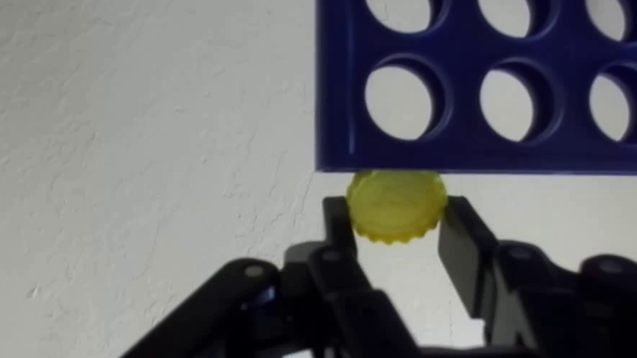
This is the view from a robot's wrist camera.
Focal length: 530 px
Seen from the camera, the yellow disc located at column 396, row 202 lies at a depth of 16.1 centimetres.
Of the blue rack located at column 457, row 157 and the spot at pixel column 266, row 107, the camera is closer to the blue rack located at column 457, row 157.
The depth of the spot at pixel column 26, row 271 is 22.6 centimetres.
